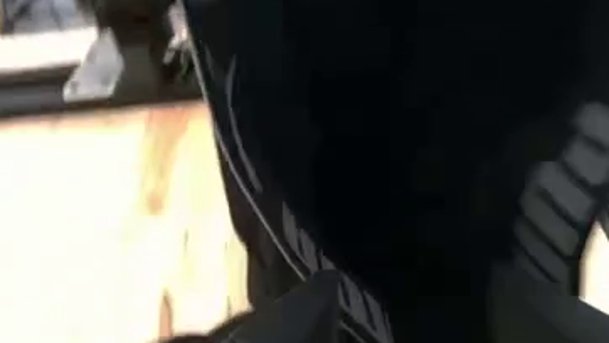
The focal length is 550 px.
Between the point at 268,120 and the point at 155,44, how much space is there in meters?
0.434

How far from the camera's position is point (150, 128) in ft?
1.753

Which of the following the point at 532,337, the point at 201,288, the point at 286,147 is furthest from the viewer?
the point at 201,288

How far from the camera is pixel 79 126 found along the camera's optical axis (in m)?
0.552

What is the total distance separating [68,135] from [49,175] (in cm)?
5.9

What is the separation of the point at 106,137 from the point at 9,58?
0.214m

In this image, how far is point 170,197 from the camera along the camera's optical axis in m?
0.456

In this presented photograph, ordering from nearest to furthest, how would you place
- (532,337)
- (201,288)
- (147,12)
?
(532,337)
(201,288)
(147,12)

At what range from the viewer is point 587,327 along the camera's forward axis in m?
0.071

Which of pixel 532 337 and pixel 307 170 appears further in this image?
pixel 307 170

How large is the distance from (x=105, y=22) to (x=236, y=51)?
0.420m

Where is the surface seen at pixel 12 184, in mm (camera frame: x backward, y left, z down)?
(-498, 249, 12)

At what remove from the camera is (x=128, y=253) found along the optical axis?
16.27 inches

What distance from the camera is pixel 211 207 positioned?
1.449ft

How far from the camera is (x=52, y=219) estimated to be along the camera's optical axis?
1.494ft

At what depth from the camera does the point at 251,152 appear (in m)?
0.132

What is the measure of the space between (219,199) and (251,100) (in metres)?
0.328

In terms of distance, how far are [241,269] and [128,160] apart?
0.176 metres

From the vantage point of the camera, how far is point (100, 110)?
22.31 inches

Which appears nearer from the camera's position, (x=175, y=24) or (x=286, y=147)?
(x=286, y=147)

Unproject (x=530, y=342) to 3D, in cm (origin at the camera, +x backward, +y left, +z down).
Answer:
(-8.2, -3.6, 2.7)

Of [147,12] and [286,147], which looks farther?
[147,12]

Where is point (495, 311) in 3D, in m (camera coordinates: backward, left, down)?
(-0.100, -0.037, 0.027)
